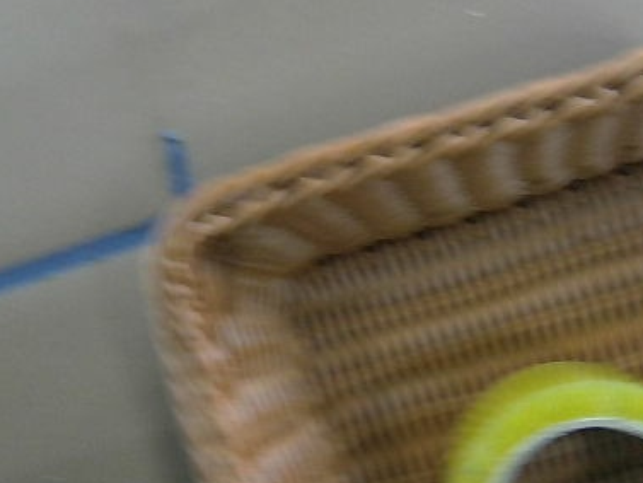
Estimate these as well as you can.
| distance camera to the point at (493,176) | 29.1 cm |
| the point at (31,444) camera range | 34.6 cm |
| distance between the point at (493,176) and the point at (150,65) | 15.6 cm |
